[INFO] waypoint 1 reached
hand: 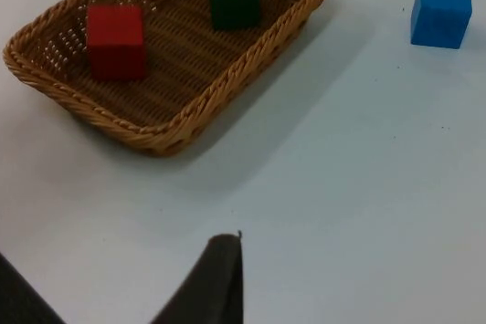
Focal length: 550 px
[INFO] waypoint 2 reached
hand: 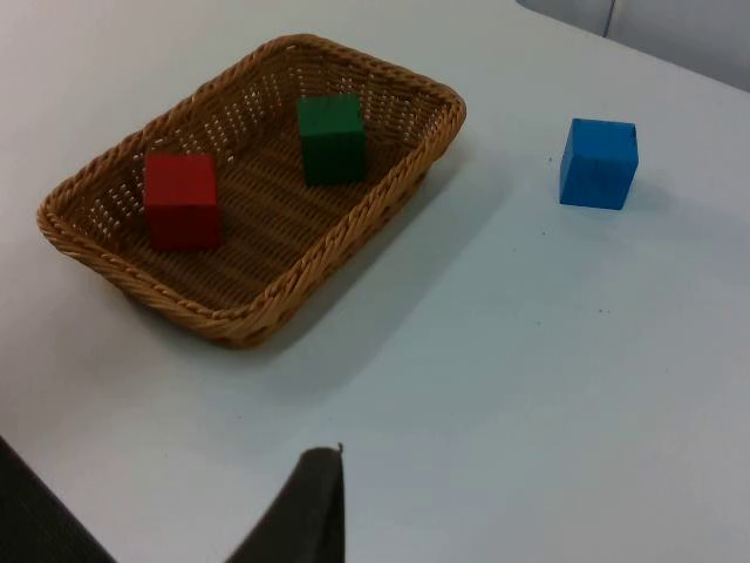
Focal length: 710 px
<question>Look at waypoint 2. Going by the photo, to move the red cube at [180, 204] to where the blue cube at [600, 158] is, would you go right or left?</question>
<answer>right</answer>
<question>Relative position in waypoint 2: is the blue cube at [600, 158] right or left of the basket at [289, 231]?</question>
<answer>right</answer>
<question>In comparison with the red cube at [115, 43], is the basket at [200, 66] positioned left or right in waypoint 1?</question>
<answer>right</answer>
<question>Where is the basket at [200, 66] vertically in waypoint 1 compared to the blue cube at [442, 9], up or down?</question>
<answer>down</answer>
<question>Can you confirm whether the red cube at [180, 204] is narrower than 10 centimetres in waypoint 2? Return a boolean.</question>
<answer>True</answer>
